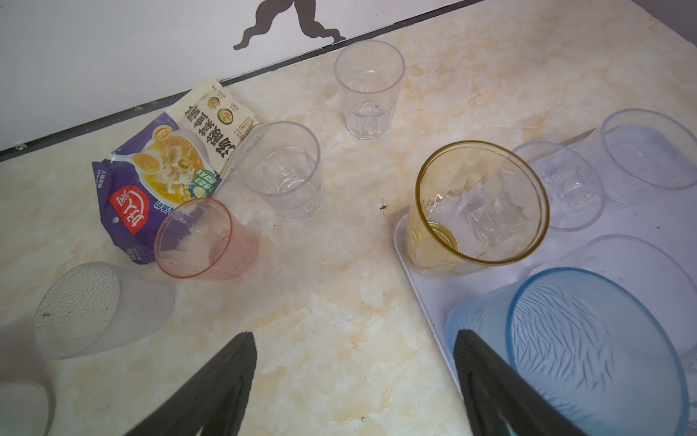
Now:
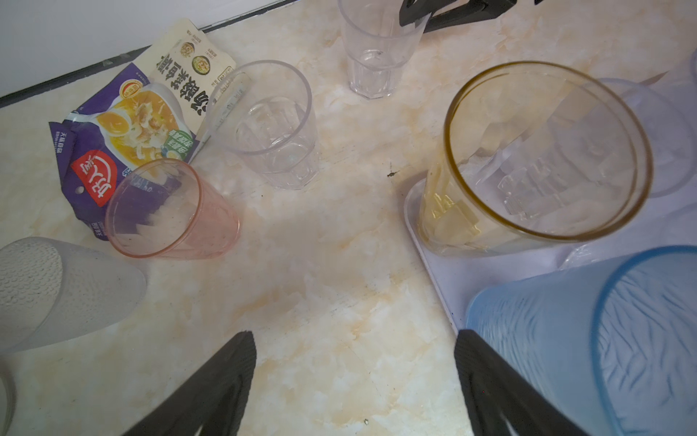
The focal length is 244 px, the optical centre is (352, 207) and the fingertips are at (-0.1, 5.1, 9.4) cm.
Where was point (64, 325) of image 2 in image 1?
[114, 337]
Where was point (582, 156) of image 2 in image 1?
[516, 201]
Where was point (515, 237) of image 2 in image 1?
[463, 261]
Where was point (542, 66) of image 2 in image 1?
[483, 144]
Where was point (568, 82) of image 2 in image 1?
[499, 154]
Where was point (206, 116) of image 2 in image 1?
[228, 158]
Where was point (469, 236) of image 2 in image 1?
[438, 260]
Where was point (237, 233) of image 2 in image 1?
[253, 258]
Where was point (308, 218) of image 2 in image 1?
[313, 244]
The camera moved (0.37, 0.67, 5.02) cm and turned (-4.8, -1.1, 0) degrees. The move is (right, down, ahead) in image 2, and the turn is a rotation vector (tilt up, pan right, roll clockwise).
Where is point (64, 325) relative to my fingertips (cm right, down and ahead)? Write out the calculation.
In image 1: (114, 337)
Lens distortion: small
Corrected for the turn = (114, 337) rotated by (4.8, 1.1, 0) degrees = (132, 310)
Parallax in x = 132 − 64 = 68 px
Pixels from centre = 132 − 352 = -220 px
Depth = (focal length × move right − pixels from centre × move ahead) ÷ parallax = (244 × 0.37 − (-220) × 5.02) ÷ 68 = (90.28 − (-1104.4)) ÷ 68 = 1194.68 ÷ 68 = 17.6 cm
Right of the camera ≈ -20.8 cm
Down from the camera ≈ 7.9 cm
From the fingertips = (right, down, depth) − fingertips = (-20.8, 7.9, 17.6) − (-0.1, 5.1, 9.4) = (-20.7, 2.8, 8.2) cm
Between the fingers? no
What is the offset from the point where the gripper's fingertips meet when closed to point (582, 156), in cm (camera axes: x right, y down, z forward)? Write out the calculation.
In image 1: (516, 201)
Lens distortion: small
Corrected for the turn = (516, 201) rotated by (4.8, 1.1, 0) degrees = (524, 180)
Parallax in x = 524 − 582 = -58 px
Pixels from centre = 524 − 352 = 172 px
Depth = (focal length × move right − pixels from centre × move ahead) ÷ parallax = (244 × 0.37 − 172 × 5.02) ÷ (-58) = (90.28 − 863.44) ÷ (-58) = -773.16 ÷ (-58) = 13.3 cm
Right of the camera ≈ 12.5 cm
Down from the camera ≈ -2.6 cm
From the fingertips = (right, down, depth) − fingertips = (12.5, -2.6, 13.3) − (-0.1, 5.1, 9.4) = (12.6, -7.7, 3.9) cm
Between the fingers? no
